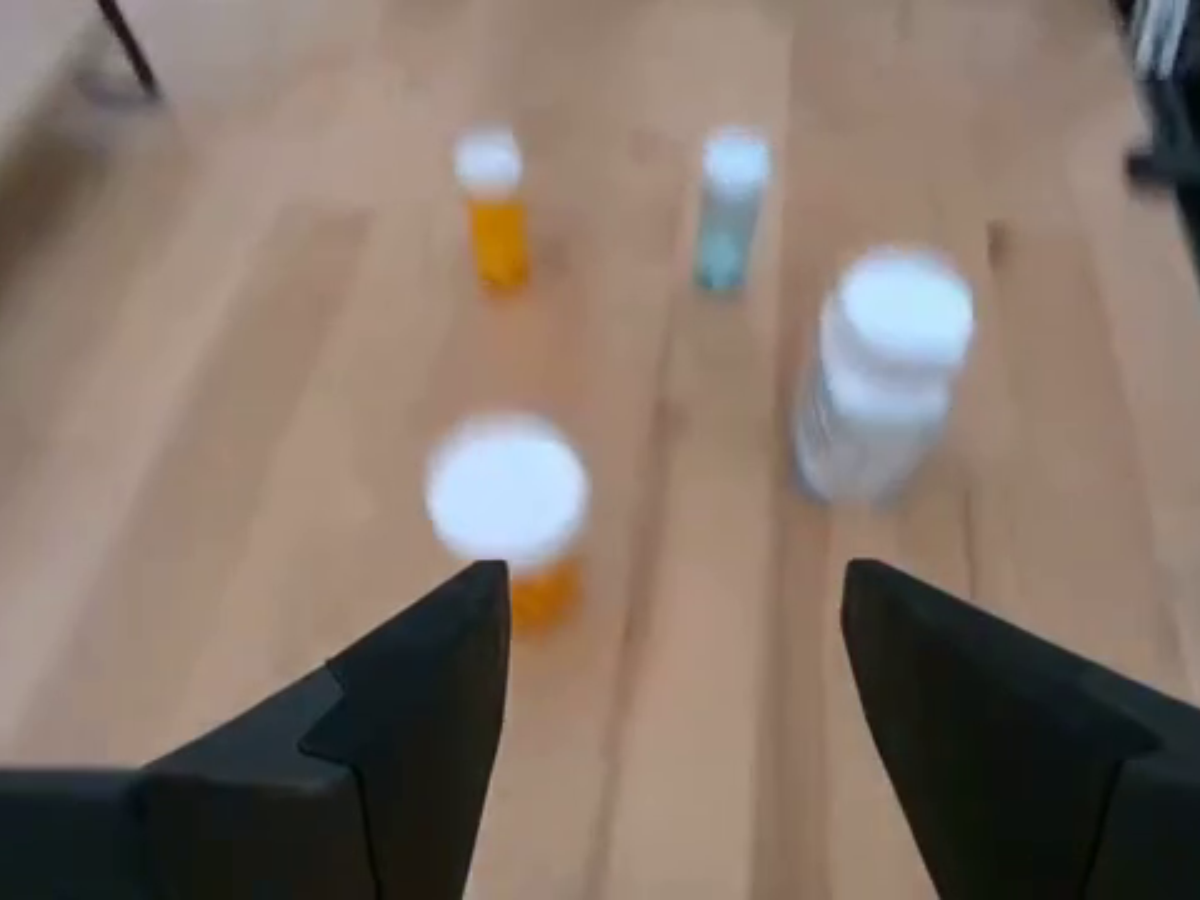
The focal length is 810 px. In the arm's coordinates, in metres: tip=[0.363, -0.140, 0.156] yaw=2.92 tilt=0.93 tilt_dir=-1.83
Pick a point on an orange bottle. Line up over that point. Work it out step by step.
Orange bottle: at (511, 508)
Spot straight below the gripper: (610, 810)
Error right in the picture ≈ -0.030 m
Error up in the picture ≈ 0.066 m
Picture right, in the arm's axes = (cos(yaw), sin(yaw)) = (cos(2.92), sin(2.92)) = (-0.976, 0.220)
Picture up, in the arm's axes = (-sin(yaw), cos(yaw)) = (-0.220, -0.976)
Move = error right * picture right + error up * picture up = -0.030 * (-0.976, 0.220) + 0.066 * (-0.220, -0.976) = (0.015, -0.071) m
New position = tip + move = (0.363, -0.140) + (0.015, -0.071) = (0.378, -0.211) m
Distance to move = sqrt(0.015^2 + (-0.071)^2) = 0.073 m
Lined up before moving (within 0.02 m)? 0.073 >= 0.02, so no
